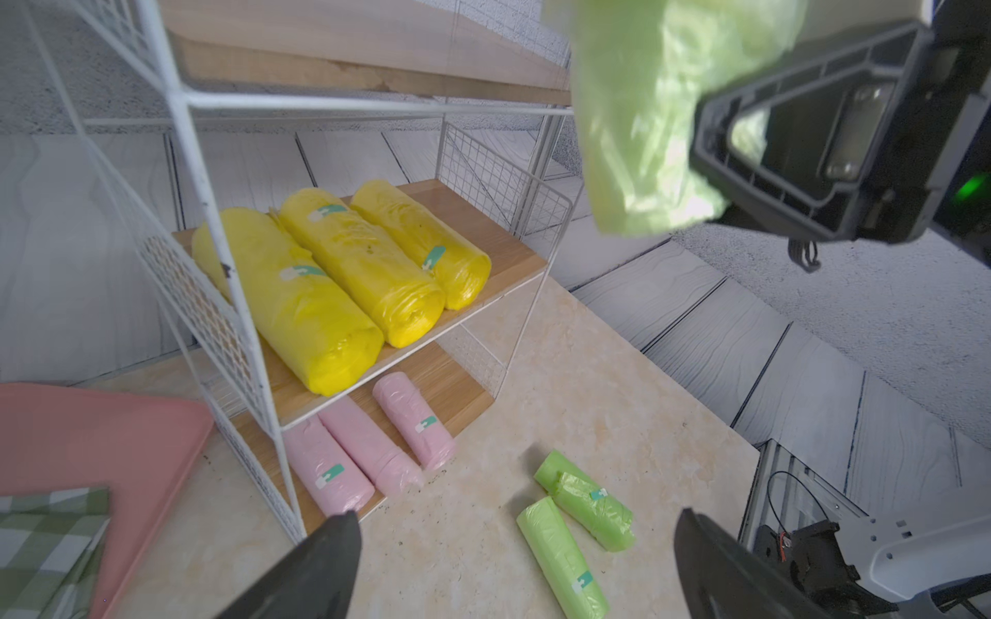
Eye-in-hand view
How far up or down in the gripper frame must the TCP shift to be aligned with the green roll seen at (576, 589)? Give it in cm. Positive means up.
-31.6
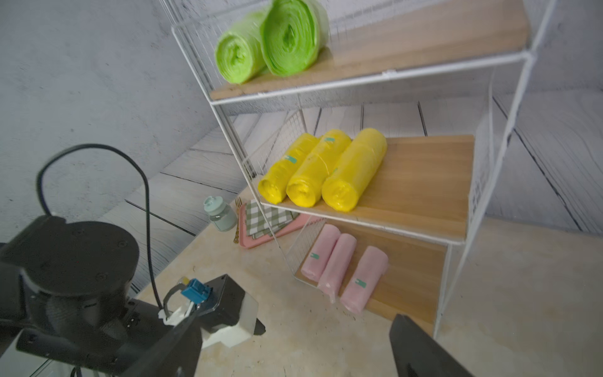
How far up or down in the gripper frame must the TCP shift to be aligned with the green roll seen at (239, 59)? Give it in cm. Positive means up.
11.3
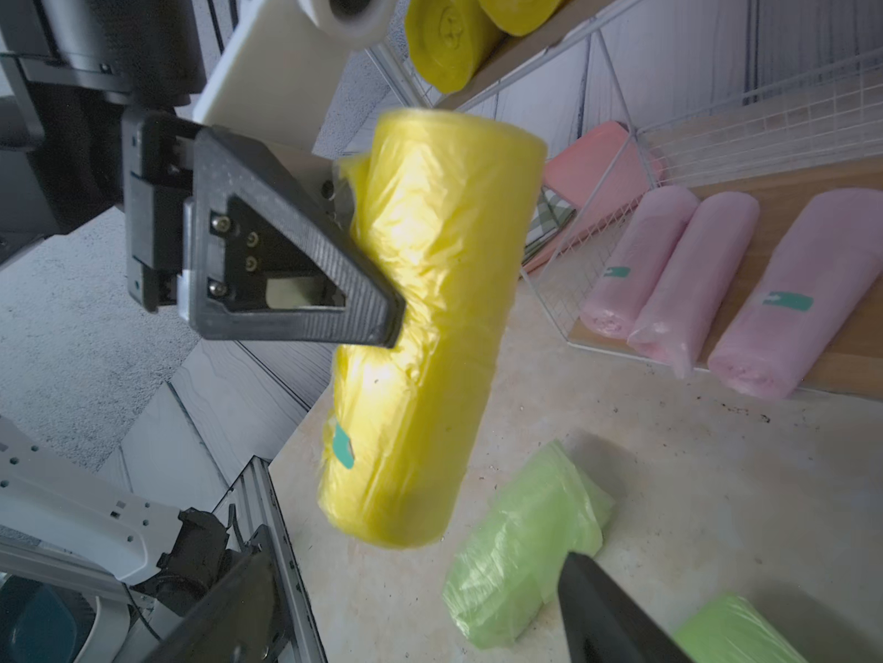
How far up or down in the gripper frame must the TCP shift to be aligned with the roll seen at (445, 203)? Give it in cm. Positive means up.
7.6
